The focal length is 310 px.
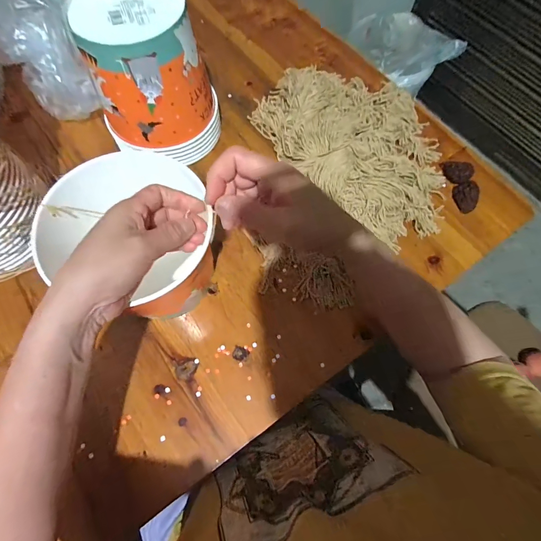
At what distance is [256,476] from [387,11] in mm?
1849

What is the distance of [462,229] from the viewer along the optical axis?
1.478ft

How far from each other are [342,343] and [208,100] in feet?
1.242

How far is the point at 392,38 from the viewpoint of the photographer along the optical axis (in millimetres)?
961

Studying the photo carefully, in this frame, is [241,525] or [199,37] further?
[199,37]

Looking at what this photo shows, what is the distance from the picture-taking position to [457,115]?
1419 mm

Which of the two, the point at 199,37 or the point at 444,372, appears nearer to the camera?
the point at 444,372

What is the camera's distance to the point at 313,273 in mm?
402

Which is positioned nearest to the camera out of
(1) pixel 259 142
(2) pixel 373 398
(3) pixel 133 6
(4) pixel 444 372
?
(4) pixel 444 372

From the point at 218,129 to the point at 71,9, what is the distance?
209 millimetres

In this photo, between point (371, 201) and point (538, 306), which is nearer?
point (371, 201)

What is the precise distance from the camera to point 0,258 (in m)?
0.393

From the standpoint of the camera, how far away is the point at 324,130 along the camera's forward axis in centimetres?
44.7

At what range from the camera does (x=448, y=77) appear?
1.361 m

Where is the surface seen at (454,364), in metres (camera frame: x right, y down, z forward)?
(0.179, 0.092, 0.305)

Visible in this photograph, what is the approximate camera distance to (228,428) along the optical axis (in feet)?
1.176

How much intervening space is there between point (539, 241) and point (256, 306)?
3.550 feet

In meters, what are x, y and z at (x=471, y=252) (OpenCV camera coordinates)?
(0.280, -0.025, 0.436)

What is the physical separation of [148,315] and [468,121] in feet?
5.210

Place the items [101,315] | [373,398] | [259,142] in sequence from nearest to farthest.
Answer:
[101,315], [259,142], [373,398]

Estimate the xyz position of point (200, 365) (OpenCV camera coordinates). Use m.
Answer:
(-0.085, 0.115, 0.381)

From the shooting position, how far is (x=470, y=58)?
4.038 ft

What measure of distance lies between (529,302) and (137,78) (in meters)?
1.324
